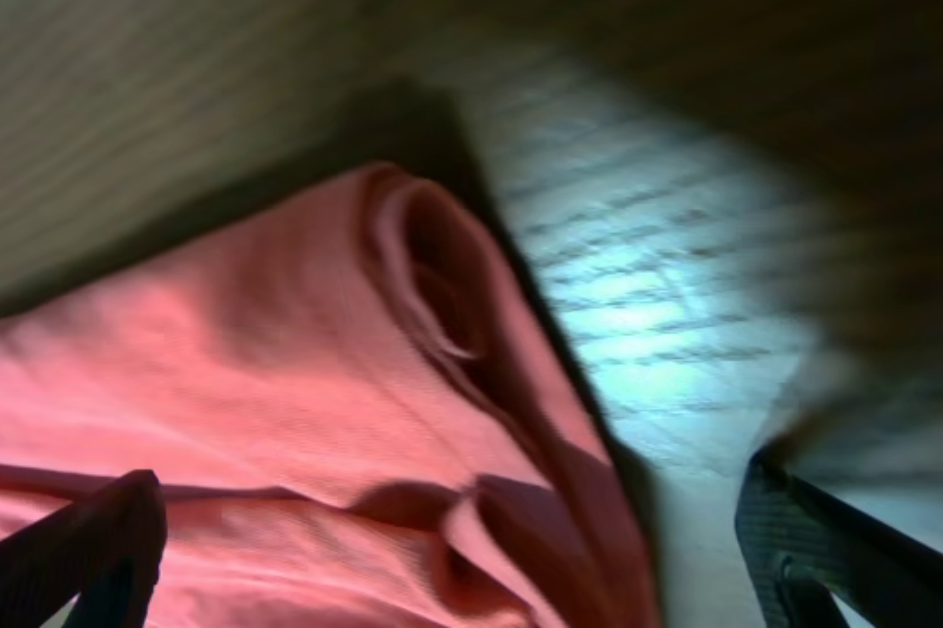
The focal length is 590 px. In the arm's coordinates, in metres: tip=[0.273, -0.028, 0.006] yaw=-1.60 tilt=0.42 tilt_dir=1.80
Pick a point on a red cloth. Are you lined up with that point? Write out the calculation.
Red cloth: at (311, 367)
Spot straight below the gripper: (480, 451)
Error right in the image ≈ -0.034 m
Error up in the image ≈ 0.010 m
Image right, in the arm's axes = (cos(yaw), sin(yaw)) = (cos(-1.60), sin(-1.60)) = (-0.029, -1.000)
Image up, in the arm's axes = (-sin(yaw), cos(yaw)) = (1.000, -0.029)
Move = error right × image right + error up × image up = -0.034 × (-0.029, -1.000) + 0.010 × (1.000, -0.029) = (0.011, 0.034) m
Target = tip + move = (0.273, -0.028) + (0.011, 0.034) = (0.284, 0.006) m
Distance to move = √(0.011² + 0.034²) = 0.036 m
Lined up (within 0.02 m)? 0.036 ≥ 0.02, so no
